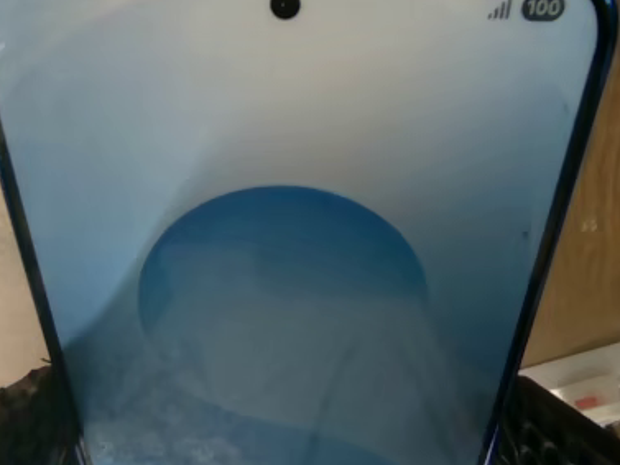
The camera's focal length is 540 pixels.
Operator: What's the camera's distance to pixel (63, 125)?
[a] 6 cm
[b] 9 cm
Robot: [a]
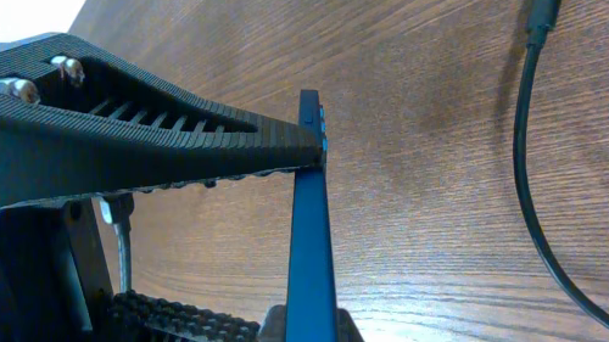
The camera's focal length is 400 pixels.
Operator: What's the camera's distance to pixel (553, 167)?
[a] 6 cm
[b] 11 cm
[c] 8 cm
[d] 16 cm
Robot: [d]
